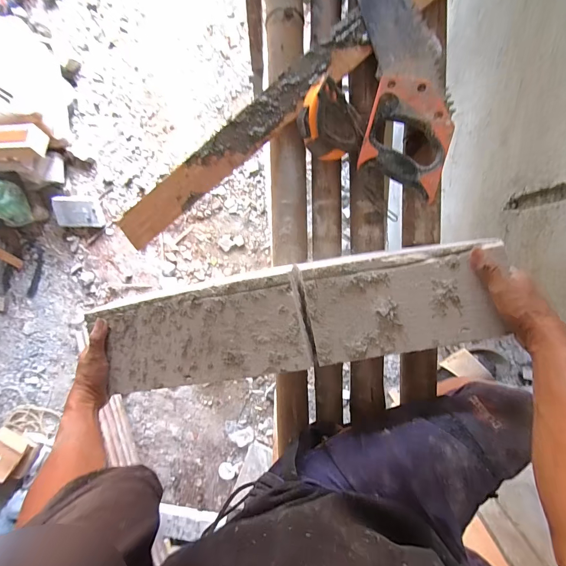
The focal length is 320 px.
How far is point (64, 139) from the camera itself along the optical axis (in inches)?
84.67

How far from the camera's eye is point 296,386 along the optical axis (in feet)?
1.72

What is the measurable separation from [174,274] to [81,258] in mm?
714

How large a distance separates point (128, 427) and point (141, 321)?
7.360ft

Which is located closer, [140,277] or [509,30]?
[509,30]

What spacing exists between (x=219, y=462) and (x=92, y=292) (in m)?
1.59

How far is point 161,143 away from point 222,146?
6.924 feet

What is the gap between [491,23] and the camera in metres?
0.86

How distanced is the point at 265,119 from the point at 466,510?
0.60 m

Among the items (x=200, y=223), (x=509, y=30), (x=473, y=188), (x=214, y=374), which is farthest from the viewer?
(x=200, y=223)

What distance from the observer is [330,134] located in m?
0.43

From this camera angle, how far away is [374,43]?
43.6cm

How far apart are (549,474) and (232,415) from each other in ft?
7.81

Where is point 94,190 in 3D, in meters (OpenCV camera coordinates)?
(-1.350, -0.663, 2.307)

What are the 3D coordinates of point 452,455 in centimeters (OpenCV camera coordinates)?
(21.6, 22.0, 41.2)

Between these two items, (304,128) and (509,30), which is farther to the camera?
(509,30)

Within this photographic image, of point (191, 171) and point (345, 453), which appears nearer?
point (345, 453)

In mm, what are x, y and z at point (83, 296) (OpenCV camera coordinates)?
(-1491, 100, 2405)

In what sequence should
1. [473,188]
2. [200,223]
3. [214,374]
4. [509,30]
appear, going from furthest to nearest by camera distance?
[200,223]
[473,188]
[509,30]
[214,374]

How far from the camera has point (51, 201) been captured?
2.19m

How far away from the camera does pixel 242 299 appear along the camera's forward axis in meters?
0.44

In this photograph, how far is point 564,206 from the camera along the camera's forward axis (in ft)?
2.03

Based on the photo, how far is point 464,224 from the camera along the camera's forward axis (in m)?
1.00
